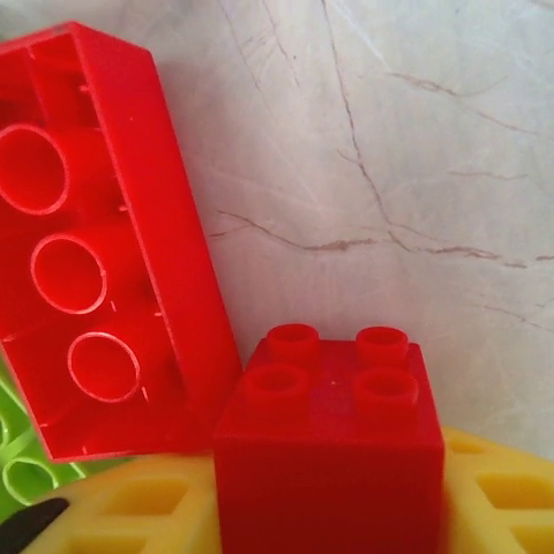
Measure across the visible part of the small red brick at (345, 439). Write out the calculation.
Actual span ≈ 3.1 cm
Edge pixels: (215, 439), (441, 439)
Span in the image = 441 − 215 = 226 px
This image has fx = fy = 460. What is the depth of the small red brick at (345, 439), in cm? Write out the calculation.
Depth = focal length × actual span / span in the image = 460 × 3.1 / 226 = 6.3 cm
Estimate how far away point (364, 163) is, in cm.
8.0
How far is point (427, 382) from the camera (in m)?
0.076
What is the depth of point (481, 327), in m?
0.086
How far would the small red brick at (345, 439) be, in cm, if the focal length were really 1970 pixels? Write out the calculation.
Depth = focal length × actual span / span in the image = 1970 × 3.1 / 226 = 27.0 cm
